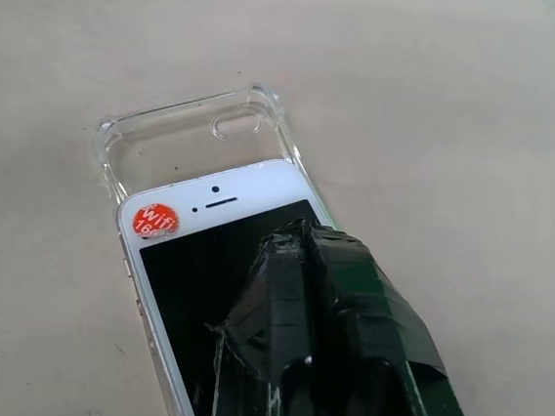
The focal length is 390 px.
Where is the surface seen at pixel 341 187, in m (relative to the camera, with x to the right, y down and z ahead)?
(0.022, -0.007, 0.135)

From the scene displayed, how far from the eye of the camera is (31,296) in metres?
0.11

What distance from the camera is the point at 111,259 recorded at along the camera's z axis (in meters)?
0.12

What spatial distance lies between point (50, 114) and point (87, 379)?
8.3 centimetres

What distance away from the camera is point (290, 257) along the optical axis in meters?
0.07

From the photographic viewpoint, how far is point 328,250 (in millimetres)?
74

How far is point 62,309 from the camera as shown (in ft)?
0.35

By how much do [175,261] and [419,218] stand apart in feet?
0.27

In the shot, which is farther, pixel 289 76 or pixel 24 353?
pixel 289 76

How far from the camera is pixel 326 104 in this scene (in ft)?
0.48

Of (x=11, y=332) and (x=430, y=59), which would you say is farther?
(x=430, y=59)

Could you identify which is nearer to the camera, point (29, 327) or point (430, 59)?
point (29, 327)

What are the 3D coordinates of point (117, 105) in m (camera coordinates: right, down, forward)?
(-0.054, -0.034, 0.127)

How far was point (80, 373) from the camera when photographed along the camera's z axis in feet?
0.33

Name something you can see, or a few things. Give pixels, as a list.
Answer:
- clear plastic phone case (187, 139)
- white smartphone (204, 270)

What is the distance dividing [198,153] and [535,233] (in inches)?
4.81

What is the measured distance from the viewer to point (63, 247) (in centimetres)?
11.3

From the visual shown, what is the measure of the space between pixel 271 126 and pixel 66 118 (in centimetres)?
6.8
